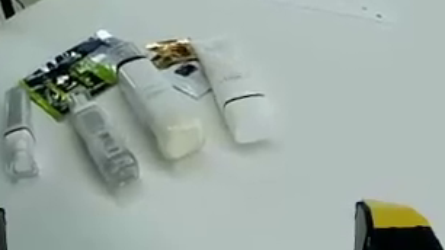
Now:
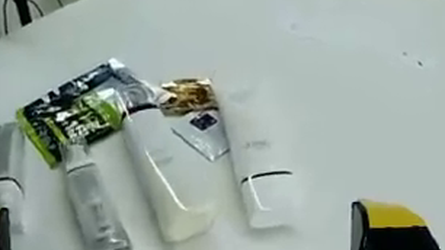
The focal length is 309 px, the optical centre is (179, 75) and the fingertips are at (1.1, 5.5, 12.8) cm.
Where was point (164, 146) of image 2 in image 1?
[154, 83]
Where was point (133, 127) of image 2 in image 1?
[126, 75]
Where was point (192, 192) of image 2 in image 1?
[182, 114]
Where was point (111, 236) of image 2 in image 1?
[119, 155]
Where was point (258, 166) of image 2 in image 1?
[235, 92]
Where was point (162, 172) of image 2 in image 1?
[155, 102]
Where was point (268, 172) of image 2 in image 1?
[244, 95]
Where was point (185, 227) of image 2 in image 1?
[180, 144]
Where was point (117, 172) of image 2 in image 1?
[117, 114]
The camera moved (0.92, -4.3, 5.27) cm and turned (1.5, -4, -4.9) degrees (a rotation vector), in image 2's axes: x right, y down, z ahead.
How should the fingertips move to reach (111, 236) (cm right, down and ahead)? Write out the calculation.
In image 1: (119, 155)
Lens distortion: too large to triangulate
Estimated depth ≈ 18.5 cm
Right of the camera ≈ -4.6 cm
Down from the camera ≈ 10.9 cm
Offset = (right, down, depth) - fingertips = (-4.6, 10.9, 18.5) - (1.1, 5.5, 12.8) = (-5.7, 5.4, 5.7) cm
If I closed now, would that point be between the fingertips? no
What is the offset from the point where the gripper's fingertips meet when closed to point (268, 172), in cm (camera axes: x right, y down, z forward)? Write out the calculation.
In image 1: (244, 95)
Lens distortion: too large to triangulate
Estimated depth ≈ 22.5 cm
Right of the camera ≈ 6.9 cm
Down from the camera ≈ 7.6 cm
Offset = (right, down, depth) - fingertips = (6.9, 7.6, 22.5) - (1.1, 5.5, 12.8) = (5.8, 2.1, 9.7) cm
If I closed now, would that point be between the fingertips? no
